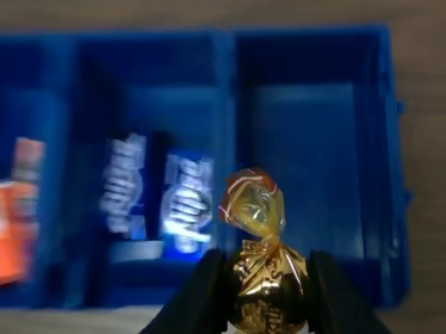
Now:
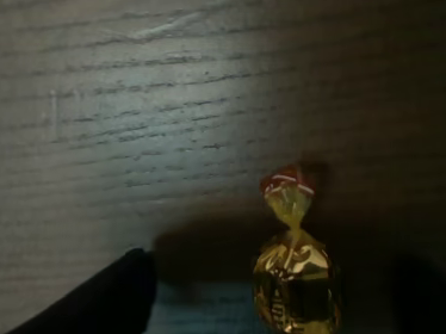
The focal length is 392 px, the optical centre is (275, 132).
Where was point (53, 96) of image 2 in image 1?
out of view
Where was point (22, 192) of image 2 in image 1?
out of view
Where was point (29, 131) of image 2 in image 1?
out of view
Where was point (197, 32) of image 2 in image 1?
out of view
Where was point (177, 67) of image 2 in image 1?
out of view
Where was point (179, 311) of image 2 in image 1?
out of view
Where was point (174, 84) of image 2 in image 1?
out of view
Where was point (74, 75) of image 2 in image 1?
out of view
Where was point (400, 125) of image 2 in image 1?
out of view
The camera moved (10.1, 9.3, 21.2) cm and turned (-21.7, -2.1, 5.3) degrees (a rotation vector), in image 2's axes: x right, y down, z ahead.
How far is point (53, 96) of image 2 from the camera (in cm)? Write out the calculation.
Same point in image 1: out of view, so can't triangulate
Estimated depth ~ 9.9 cm
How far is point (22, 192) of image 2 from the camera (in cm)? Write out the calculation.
Same point in image 1: out of view, so can't triangulate
Estimated depth ~ 10.3 cm
